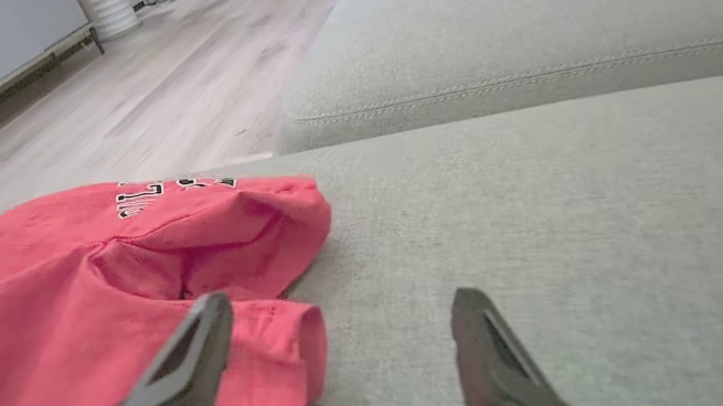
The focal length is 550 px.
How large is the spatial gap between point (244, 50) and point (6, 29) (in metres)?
1.063

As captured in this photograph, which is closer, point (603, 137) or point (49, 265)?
point (49, 265)

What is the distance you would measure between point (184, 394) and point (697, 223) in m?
0.213

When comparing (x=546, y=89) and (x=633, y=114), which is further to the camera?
(x=546, y=89)

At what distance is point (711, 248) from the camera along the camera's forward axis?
20.5 cm

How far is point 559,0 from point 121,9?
3.076 m

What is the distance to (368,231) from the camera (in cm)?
26.7

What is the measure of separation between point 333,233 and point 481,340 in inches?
7.32

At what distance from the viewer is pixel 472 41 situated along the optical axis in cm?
53.5

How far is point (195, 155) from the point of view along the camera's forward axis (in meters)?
1.411

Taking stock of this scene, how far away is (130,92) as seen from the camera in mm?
2095

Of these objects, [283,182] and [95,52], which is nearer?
[283,182]

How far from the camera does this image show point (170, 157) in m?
1.446

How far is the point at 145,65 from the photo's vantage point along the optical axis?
93.01 inches

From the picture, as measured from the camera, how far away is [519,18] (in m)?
0.537

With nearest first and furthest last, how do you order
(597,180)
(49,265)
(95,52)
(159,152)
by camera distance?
1. (49,265)
2. (597,180)
3. (159,152)
4. (95,52)

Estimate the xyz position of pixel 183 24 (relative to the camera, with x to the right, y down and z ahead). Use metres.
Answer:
(-0.910, -0.904, 2.839)

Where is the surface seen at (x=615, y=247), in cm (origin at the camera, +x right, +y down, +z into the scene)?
(9.9, 1.8, 21.7)

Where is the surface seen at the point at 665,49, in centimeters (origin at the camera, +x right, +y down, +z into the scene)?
(24.7, -12.4, 46.9)

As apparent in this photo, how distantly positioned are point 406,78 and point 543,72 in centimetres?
12.2

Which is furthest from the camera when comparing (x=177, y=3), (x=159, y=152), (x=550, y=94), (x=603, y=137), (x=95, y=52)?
(x=177, y=3)

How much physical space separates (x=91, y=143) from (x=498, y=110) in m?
1.574

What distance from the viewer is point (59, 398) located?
172 millimetres
